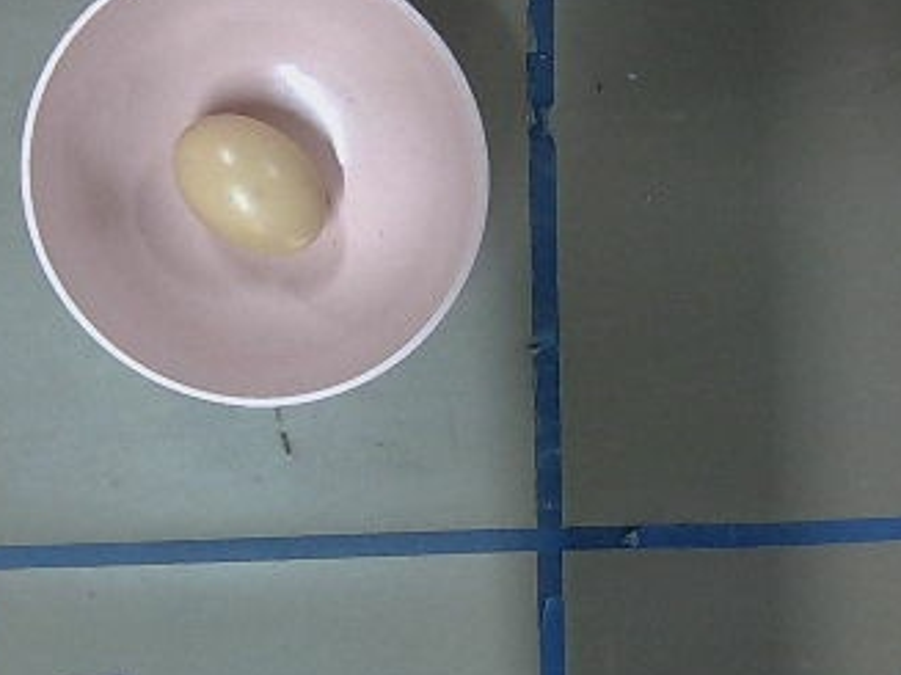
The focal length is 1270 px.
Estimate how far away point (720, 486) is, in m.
0.499
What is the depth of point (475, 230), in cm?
41.0
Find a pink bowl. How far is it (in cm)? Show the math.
Location: (279, 34)
Opposite edges: (23, 173), (486, 173)
Apparent size = 486 − 23 = 463 px
Real size ≈ 14.8 cm
Depth = focal length × real size / apparent size = 1270 × 14.8 / 463 = 40.6 cm
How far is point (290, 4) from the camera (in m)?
0.429
